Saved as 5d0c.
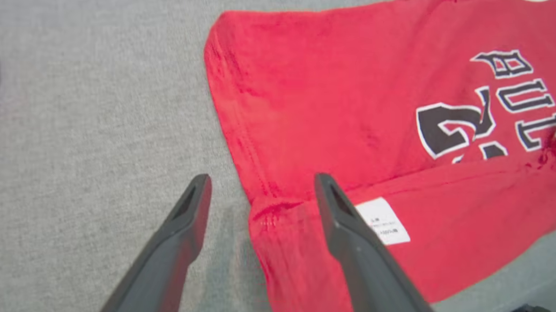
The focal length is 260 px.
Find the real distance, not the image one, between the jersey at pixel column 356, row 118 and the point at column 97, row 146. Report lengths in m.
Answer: ~0.182m
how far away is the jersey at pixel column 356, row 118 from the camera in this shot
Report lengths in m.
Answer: Roughly 0.196m.
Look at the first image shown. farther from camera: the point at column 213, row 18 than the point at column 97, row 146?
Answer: Yep.
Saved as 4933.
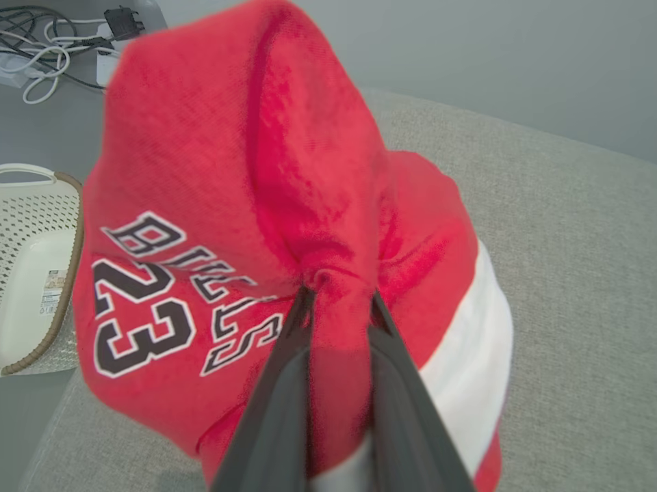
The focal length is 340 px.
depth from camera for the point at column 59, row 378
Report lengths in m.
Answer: It's roughly 0.531m from the lens.
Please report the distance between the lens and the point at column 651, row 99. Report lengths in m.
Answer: Looks like 0.441m.
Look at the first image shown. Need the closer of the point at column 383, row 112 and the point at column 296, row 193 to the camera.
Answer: The point at column 296, row 193, it seems.
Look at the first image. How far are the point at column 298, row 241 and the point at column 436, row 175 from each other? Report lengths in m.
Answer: Around 0.104m, point to point.
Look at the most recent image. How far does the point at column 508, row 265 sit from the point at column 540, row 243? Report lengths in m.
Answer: ~0.032m
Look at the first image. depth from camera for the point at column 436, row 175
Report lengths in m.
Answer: That's 0.178m.
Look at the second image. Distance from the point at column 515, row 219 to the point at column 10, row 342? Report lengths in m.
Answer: Approximately 0.751m.
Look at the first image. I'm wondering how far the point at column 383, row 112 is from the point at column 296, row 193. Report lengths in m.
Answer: Roughly 0.092m in a straight line.
